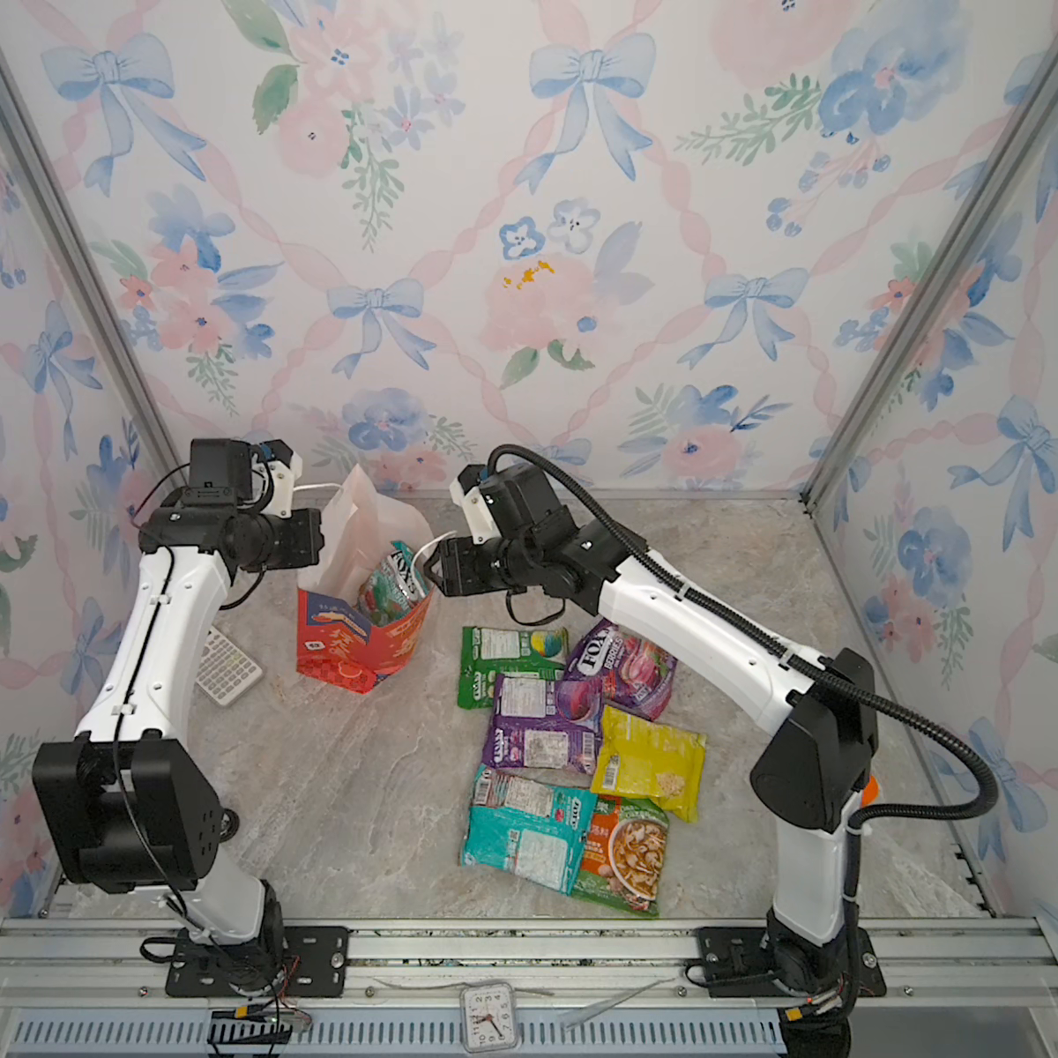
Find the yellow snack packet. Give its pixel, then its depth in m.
(634, 750), 0.882 m
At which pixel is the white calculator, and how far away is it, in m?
(227, 671), 0.980 m
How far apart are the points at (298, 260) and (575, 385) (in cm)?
47.0
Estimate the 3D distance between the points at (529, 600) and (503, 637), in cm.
11.3
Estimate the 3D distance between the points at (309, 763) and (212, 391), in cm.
62.6
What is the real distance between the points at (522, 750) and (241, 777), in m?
0.38
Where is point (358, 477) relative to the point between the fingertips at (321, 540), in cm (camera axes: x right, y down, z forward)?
3.9, -8.8, 5.2
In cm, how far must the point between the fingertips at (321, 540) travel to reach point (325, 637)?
13.5
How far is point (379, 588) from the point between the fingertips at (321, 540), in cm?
14.6
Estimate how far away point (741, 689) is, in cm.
52.3
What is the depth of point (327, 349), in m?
1.04
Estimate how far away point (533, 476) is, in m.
0.63
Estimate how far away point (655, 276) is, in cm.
95.6
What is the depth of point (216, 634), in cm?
102.5
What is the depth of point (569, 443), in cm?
118.4
